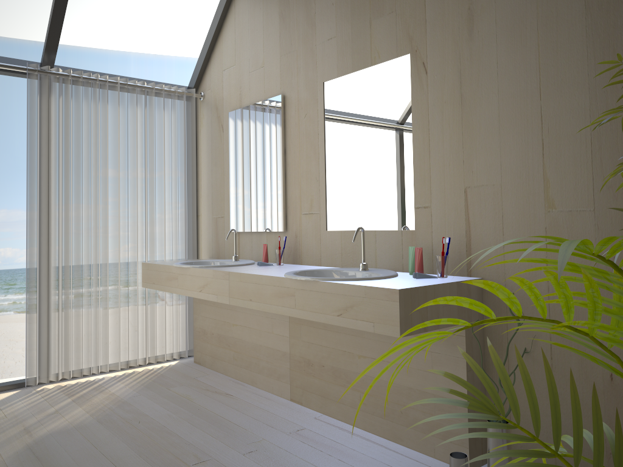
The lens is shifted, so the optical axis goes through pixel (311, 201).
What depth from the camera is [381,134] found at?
277 cm

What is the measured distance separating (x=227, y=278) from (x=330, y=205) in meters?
0.71

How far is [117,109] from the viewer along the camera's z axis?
3.83 metres

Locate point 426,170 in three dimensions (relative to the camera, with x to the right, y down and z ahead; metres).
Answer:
(0.54, -0.14, 2.54)

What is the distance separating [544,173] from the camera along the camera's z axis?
2097 mm

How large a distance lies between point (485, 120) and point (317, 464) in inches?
64.1

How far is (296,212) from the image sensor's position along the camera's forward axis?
331 centimetres

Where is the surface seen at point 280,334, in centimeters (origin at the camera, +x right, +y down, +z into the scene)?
(-19, 79, 320)

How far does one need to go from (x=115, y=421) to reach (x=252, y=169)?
1.72 meters

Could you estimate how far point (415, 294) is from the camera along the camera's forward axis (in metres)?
2.02

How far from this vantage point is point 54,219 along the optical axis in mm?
3557

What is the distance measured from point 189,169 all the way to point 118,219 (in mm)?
689

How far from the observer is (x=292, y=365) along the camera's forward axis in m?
3.11

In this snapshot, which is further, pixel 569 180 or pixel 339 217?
pixel 339 217

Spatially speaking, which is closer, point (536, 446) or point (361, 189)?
point (536, 446)

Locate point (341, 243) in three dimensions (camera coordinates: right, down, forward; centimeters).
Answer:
(17, 24, 299)

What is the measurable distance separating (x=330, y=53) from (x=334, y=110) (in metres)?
0.34

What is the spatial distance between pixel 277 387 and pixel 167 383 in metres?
0.80

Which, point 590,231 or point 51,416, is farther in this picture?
point 51,416

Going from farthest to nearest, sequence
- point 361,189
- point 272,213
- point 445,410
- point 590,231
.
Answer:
point 272,213 > point 361,189 > point 445,410 > point 590,231

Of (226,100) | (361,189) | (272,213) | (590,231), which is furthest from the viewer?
(226,100)

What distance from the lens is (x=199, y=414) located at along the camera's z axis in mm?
2925

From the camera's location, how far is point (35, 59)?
12807mm
